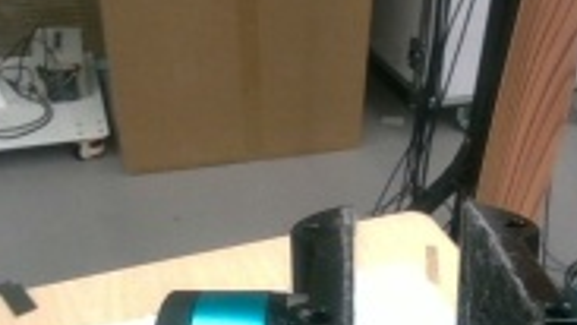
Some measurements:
Please tell me the depth of pixel (20, 58) as seen from the camera.
around 8.0ft
how far away is pixel (291, 55) from the camera in this shot
around 6.5ft
How long would a straight line from pixel (291, 55) to pixel (89, 187) be?
around 2.2ft
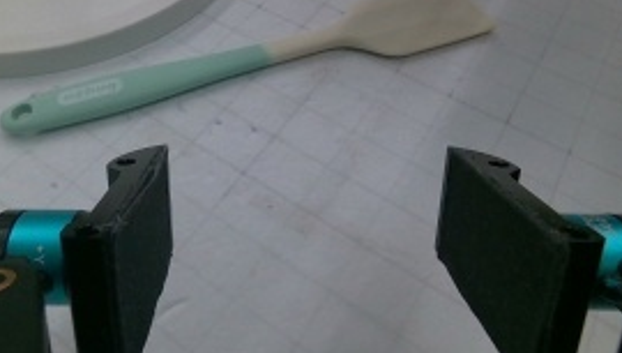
Please tell me the depth of pixel (72, 181) as seen from the camera.
around 0.6ft
how far away is pixel (210, 121) from the camera in this shot
around 0.6ft
How long would a straight line from pixel (210, 121) to pixel (104, 241) be?
around 0.4ft
